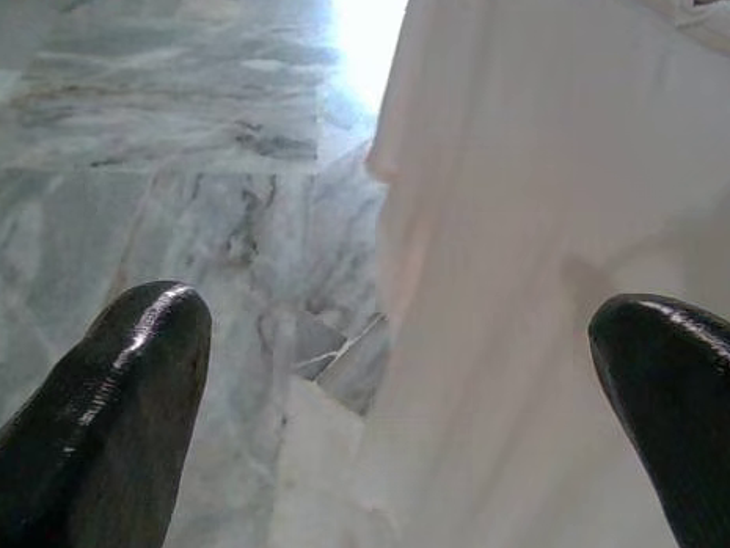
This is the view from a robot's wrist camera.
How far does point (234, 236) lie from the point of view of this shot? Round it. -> about 108 centimetres
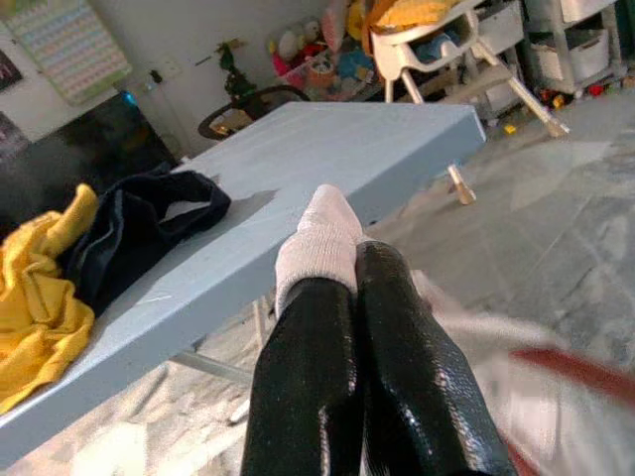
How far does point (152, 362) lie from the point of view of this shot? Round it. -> about 42 centimetres
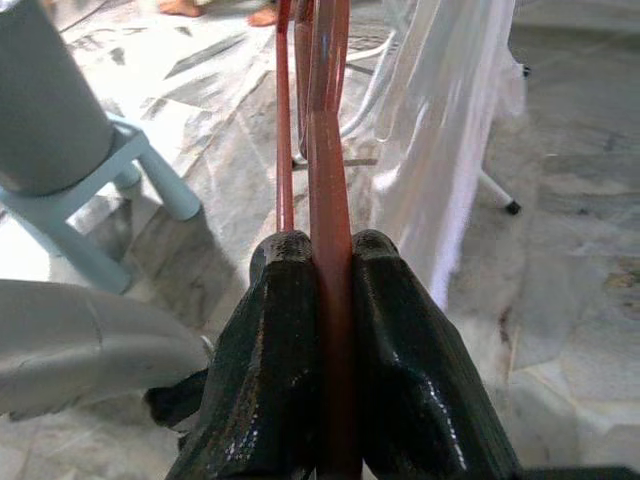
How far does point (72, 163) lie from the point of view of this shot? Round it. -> about 83 centimetres
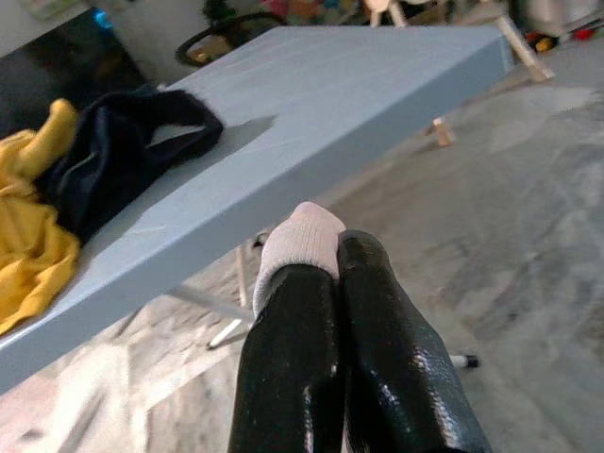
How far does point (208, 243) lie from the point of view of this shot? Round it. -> about 37 centimetres
